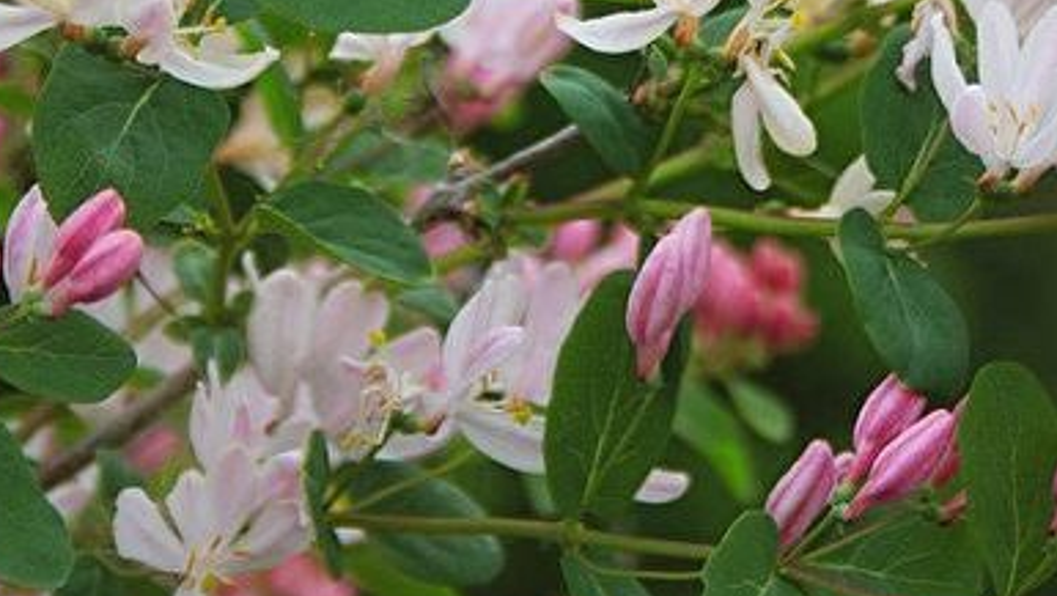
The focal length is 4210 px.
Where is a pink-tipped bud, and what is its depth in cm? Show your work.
Pixel: (668, 289)
Endpoints: (638, 372), (698, 210)
Span in the image = √((698 - 638)² + (372 - 210)²) = 173 px
Physical span ≈ 1.8 cm
Depth = focal length · physical span / span in the image = 4210 · 1.8 / 173 = 43.8 cm
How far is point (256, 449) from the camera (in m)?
0.478
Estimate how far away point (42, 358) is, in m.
0.440
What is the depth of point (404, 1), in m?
0.438
